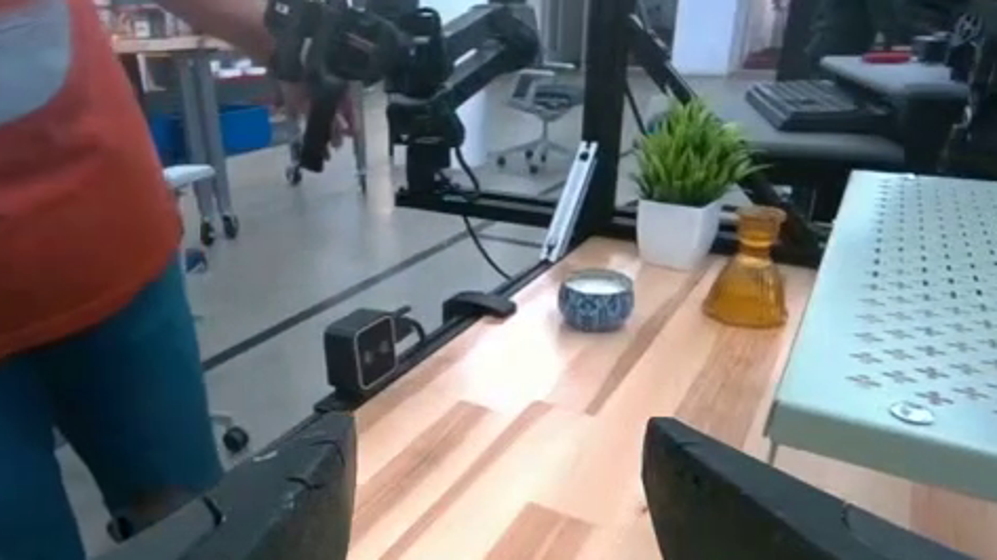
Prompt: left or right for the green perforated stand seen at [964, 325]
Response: right

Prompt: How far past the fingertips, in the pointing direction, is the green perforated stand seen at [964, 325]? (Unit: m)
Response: ~0.106 metres

